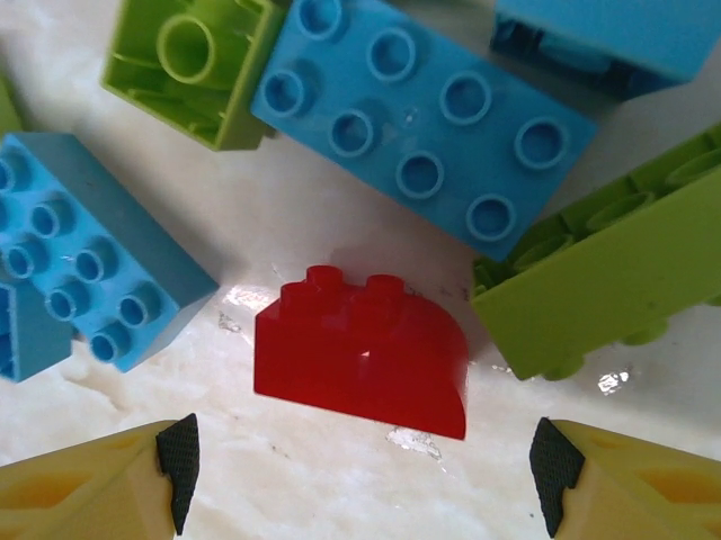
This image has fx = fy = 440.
The straight-line distance between the point at (469, 143) and the curved red brick at (361, 354) is 1.9 inches.
Between the point at (469, 143) and the point at (126, 298), the one lying at greater depth is the point at (126, 298).
Straight-line distance, the point at (126, 298) to the point at (167, 118): 1.9 inches.
The camera sees the curved red brick at (361, 354) at a depth of 3.6 inches.
Straight-line distance, the point at (270, 115) to the point at (551, 407): 4.0 inches.
The estimated depth of the point at (551, 407) from the camera is 4.6 inches.
The point at (133, 510) appears at a camera distance of 2.8 inches.
